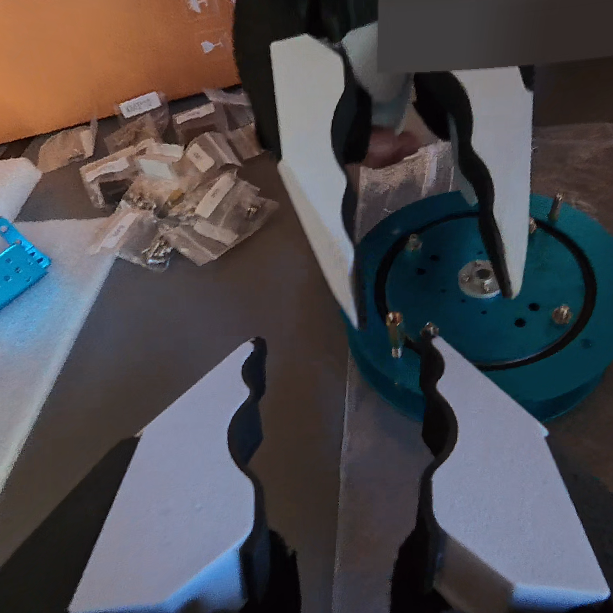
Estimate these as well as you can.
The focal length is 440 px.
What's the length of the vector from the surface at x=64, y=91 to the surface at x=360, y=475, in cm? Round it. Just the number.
38
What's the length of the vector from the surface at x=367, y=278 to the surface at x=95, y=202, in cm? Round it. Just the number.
22
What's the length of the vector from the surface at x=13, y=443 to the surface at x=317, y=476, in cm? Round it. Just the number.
15
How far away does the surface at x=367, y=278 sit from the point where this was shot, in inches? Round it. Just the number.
8
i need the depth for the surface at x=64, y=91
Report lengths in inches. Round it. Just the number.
15
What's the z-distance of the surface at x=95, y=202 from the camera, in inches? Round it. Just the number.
13
